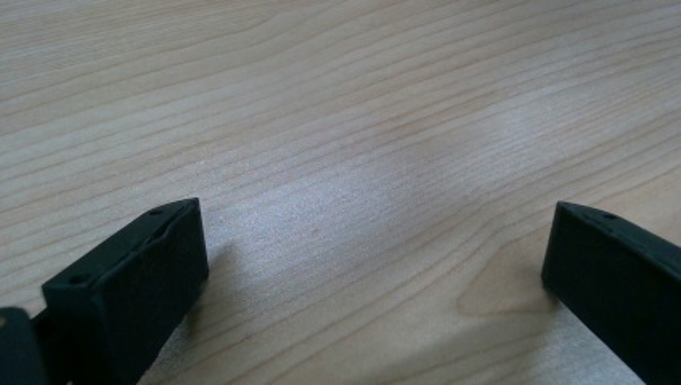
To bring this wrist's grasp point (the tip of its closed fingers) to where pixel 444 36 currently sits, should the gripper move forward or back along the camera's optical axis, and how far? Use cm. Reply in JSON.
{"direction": "forward", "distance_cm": 2.6}

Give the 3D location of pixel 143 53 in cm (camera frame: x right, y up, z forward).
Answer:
(-7.6, 5.4, 13.3)

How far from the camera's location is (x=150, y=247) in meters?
0.064

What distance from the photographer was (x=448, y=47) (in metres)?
0.137

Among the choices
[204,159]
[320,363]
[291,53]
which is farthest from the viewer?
[291,53]

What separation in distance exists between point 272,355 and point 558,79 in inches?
5.37

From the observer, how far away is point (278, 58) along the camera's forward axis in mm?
133

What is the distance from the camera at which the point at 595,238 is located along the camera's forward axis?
7.1 centimetres

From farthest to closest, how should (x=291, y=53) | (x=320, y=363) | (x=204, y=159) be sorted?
(x=291, y=53) > (x=204, y=159) > (x=320, y=363)

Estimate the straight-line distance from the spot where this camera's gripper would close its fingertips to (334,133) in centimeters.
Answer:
3.0

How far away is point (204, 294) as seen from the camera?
95mm

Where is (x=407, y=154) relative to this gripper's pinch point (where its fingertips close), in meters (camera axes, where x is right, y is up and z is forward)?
(0.012, 0.020, 0.001)

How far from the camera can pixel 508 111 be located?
0.123 metres

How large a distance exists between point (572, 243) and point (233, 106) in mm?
108

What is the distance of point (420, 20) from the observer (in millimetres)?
143

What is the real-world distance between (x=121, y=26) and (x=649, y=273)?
0.183 meters

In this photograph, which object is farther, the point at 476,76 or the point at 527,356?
the point at 476,76

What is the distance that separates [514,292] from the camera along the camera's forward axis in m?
0.096

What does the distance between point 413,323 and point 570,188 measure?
0.067 metres

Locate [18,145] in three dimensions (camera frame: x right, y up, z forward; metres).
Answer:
(-0.107, 0.016, 0.115)

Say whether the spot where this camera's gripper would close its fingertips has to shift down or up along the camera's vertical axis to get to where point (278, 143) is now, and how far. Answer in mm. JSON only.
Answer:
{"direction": "up", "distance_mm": 24}

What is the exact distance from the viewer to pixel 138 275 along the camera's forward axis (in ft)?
0.202

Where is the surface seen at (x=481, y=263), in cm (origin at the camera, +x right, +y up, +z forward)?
(4.0, -2.0, 9.9)

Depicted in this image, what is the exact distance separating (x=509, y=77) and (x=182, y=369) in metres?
0.142

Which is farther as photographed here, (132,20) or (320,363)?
(132,20)

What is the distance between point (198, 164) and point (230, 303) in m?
0.046

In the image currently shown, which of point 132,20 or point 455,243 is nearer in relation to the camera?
point 455,243
